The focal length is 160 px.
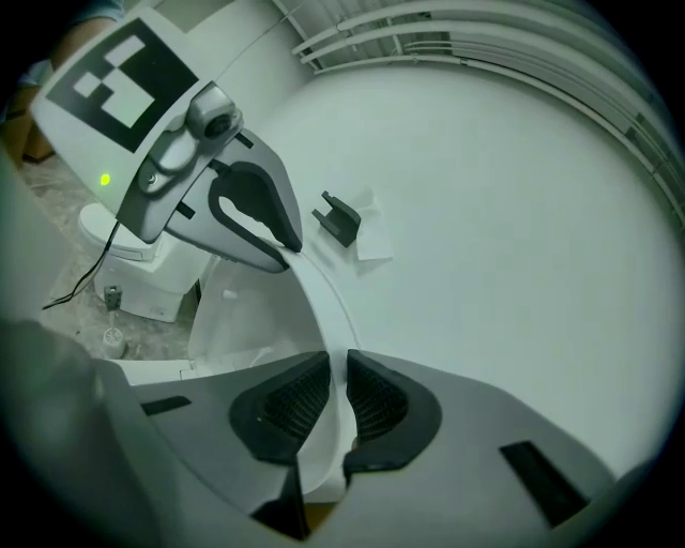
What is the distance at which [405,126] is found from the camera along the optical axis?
53.8cm

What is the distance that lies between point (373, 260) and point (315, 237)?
0.806ft

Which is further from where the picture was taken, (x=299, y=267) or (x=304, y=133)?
(x=304, y=133)

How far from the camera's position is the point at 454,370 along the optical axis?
314 mm

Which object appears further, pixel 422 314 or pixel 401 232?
pixel 401 232

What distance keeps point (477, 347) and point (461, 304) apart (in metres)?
0.114

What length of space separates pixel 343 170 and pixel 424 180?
0.334 m

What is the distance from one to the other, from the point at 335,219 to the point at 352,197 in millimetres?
105

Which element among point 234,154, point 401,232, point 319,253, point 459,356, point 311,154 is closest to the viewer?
point 234,154

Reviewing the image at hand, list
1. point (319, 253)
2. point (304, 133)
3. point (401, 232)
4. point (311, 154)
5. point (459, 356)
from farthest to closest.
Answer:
1. point (304, 133)
2. point (311, 154)
3. point (319, 253)
4. point (401, 232)
5. point (459, 356)

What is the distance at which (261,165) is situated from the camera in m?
0.110

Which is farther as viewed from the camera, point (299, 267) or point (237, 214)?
point (237, 214)

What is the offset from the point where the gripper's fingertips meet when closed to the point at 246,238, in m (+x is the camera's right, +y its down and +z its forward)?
(-0.064, -0.079, 0.006)

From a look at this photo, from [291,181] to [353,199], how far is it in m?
0.472

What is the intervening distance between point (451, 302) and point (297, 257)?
39.3 cm

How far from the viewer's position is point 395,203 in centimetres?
48.4

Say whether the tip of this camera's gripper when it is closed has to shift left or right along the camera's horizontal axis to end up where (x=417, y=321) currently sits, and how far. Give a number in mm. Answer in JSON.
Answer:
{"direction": "right", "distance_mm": 207}

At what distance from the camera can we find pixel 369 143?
0.595m

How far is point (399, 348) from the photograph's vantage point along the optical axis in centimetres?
38.8

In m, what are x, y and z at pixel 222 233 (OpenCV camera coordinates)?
(-0.083, -0.027, 0.099)

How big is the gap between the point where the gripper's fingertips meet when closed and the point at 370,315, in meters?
0.355

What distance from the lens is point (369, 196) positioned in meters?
0.482

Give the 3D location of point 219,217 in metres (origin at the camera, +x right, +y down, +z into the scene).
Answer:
(-0.085, -0.039, 0.098)

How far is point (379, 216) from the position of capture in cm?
49.4

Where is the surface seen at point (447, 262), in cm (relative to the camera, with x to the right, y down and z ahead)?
(28.4, -2.4, 38.2)

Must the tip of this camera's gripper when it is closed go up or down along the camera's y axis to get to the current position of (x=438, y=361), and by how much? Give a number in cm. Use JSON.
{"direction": "down", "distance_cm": 16.8}

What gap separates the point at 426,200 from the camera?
0.441 meters
